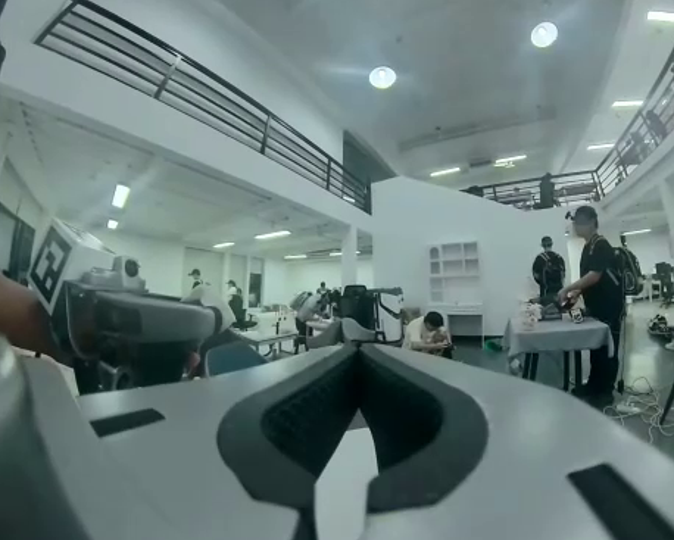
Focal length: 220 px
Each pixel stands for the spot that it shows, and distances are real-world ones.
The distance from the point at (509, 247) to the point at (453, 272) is 1.39 meters.
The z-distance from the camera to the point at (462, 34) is 2.96 meters.
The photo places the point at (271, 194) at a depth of 3.75 meters.
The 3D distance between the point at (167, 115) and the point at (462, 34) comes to 6.39 meters.
